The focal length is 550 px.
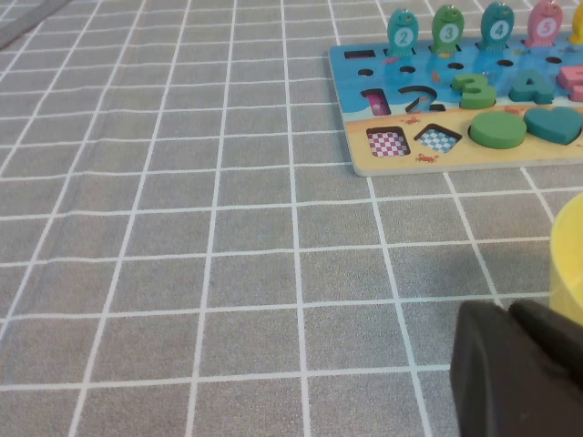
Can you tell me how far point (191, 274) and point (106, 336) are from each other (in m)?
0.053

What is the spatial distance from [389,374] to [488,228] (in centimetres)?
11.4

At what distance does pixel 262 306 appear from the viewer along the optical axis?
0.908ft

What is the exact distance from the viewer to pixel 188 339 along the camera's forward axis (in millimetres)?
264

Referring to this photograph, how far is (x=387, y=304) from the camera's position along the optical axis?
27.4 cm

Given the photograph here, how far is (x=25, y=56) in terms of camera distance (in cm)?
50.4

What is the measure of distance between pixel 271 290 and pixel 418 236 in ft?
0.292

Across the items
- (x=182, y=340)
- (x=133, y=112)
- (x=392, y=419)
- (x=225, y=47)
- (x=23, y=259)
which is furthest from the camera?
(x=225, y=47)

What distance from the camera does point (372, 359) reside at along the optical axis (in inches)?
9.89

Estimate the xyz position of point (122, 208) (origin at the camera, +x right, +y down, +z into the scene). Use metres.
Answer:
(-0.104, -0.009, 0.338)

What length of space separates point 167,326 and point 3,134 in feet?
0.764

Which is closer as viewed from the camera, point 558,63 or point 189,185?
point 189,185

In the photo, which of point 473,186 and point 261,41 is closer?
point 473,186

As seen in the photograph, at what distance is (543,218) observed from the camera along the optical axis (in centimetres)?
31.6

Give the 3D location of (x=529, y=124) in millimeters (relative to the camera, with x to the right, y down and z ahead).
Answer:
(158, -67, 373)

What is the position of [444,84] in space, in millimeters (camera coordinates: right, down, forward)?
(116, -108, 428)

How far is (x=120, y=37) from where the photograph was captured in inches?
20.76

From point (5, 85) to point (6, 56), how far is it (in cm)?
5.9

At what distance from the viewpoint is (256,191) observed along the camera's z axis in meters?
0.346

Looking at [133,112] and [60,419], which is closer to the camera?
[60,419]

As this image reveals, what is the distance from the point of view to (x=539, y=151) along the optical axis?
35.8cm

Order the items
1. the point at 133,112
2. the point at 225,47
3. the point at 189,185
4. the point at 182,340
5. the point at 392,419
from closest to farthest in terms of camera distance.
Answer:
the point at 392,419 → the point at 182,340 → the point at 189,185 → the point at 133,112 → the point at 225,47

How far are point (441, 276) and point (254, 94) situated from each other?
0.744 ft
